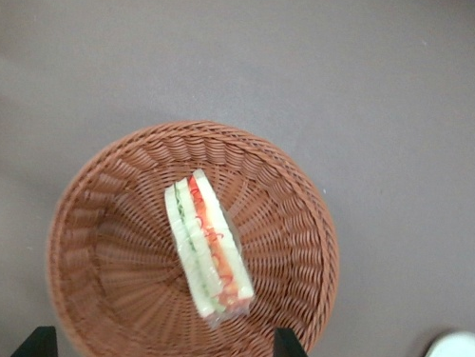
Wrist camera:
1. What forward advance puts the fingertips level with the round reddish-brown wicker basket at (99, 267) in mm? Number only.
247
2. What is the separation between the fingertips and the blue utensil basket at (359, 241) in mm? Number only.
no blue utensil basket in view
3. Give the pixel coordinates of the sandwich.
(206, 249)
